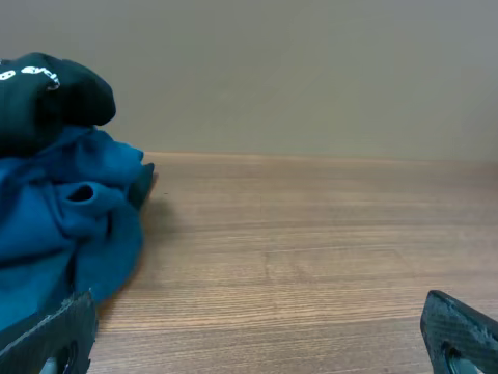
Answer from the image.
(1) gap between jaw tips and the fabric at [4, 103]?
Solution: About 25 cm from the fabric at [4, 103].
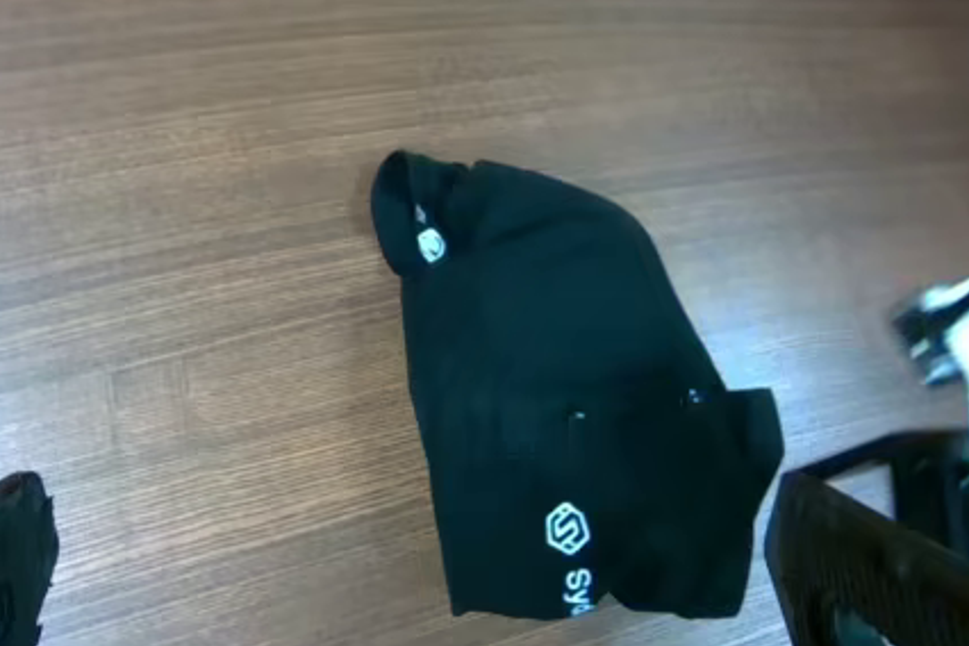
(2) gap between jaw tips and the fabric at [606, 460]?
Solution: About 29 cm from the fabric at [606, 460].
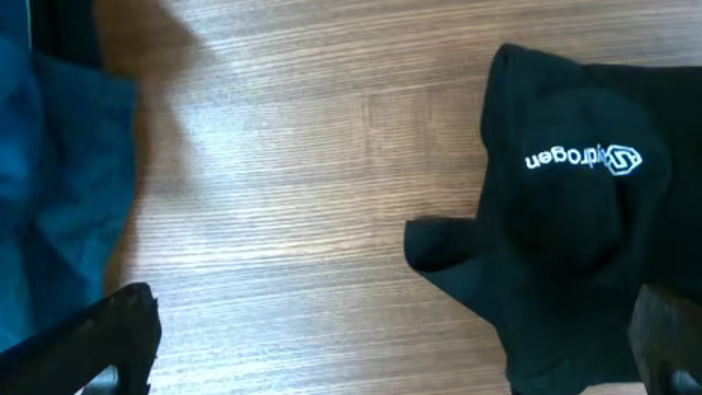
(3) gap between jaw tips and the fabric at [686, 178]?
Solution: About 25 cm from the fabric at [686, 178].
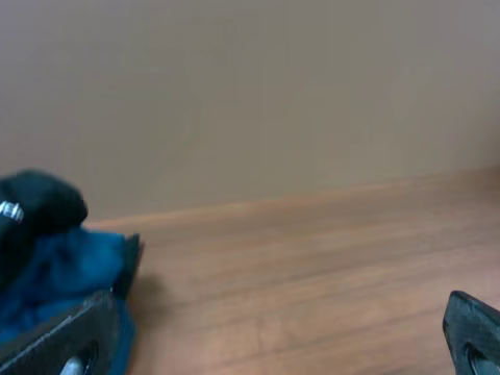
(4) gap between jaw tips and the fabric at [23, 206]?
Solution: About 29 cm from the fabric at [23, 206].
